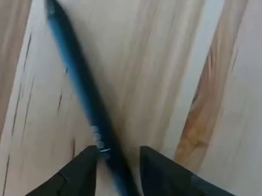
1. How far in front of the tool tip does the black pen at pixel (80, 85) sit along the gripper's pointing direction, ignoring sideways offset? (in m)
0.007 metres
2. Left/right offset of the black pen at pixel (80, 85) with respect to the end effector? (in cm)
2.0 centimetres to the left
